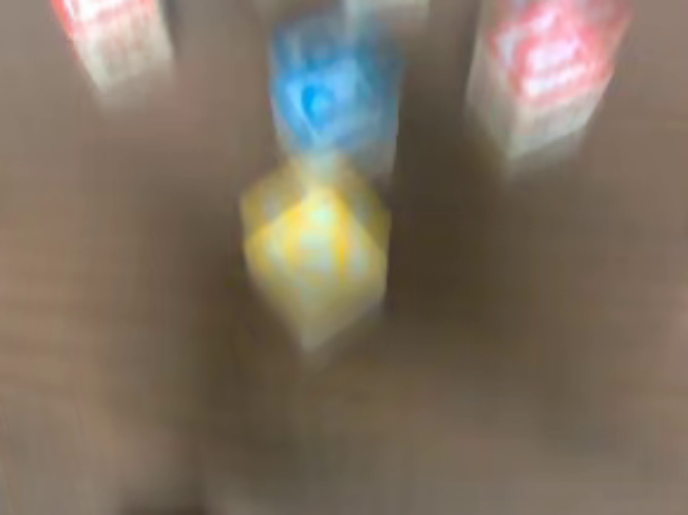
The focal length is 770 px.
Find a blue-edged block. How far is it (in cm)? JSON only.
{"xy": [335, 62], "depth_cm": 23.0}
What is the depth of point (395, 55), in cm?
26.4
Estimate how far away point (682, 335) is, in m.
0.23
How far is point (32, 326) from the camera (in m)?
0.25
